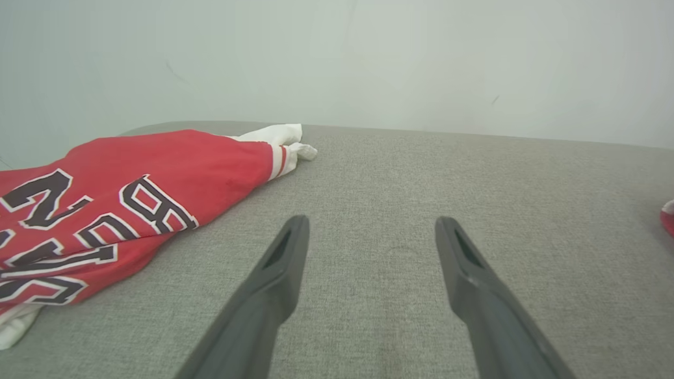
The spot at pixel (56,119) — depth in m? I'd say 0.659m.
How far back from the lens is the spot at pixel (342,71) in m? The camera is 0.570m from the spot at pixel (342,71).
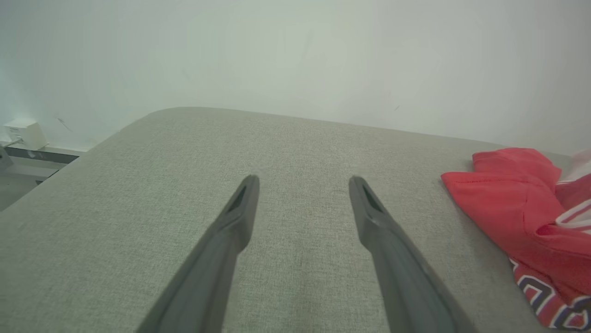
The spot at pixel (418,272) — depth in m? I'd say 0.063m.
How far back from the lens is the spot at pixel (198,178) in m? The camera is 0.262m from the spot at pixel (198,178).
